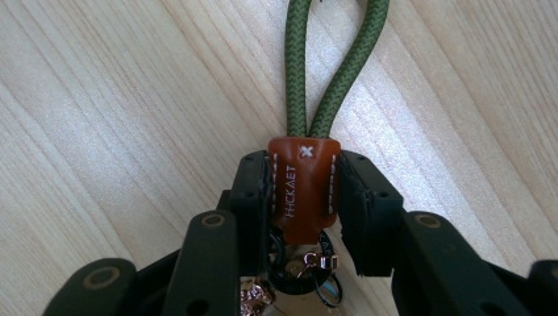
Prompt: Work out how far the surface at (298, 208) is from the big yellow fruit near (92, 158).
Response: I can't find the big yellow fruit in this picture.

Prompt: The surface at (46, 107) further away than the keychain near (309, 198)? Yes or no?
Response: Yes

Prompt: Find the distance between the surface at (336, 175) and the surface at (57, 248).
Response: About 11.5 centimeters.

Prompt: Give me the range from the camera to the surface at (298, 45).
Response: Around 9.9 centimeters.

